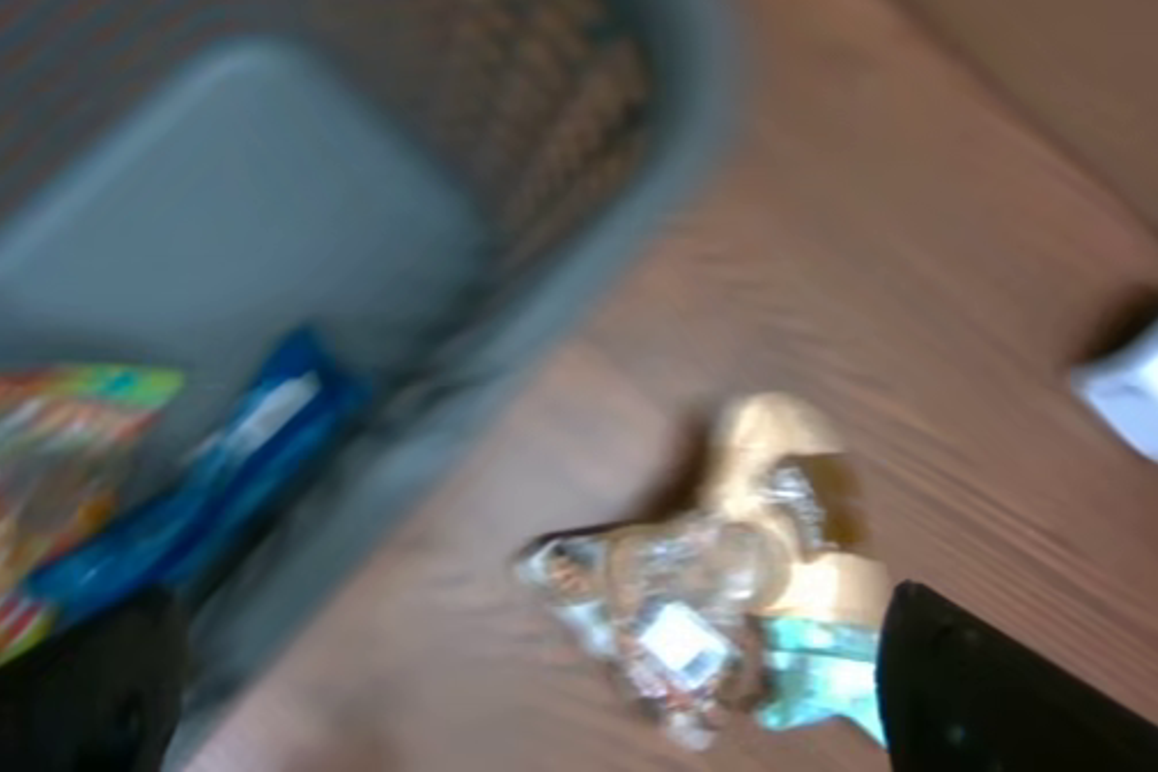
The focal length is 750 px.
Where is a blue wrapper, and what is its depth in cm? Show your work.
Pixel: (168, 538)
Edges: (66, 621), (338, 368)
Apparent size = √((338 − 66)² + (621 − 368)²) = 371 px
Real size ≈ 19.4 cm
Depth = focal length × real size / apparent size = 750 × 19.4 / 371 = 39.2 cm
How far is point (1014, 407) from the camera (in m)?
0.543
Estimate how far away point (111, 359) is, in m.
0.429
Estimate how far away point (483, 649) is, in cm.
46.8
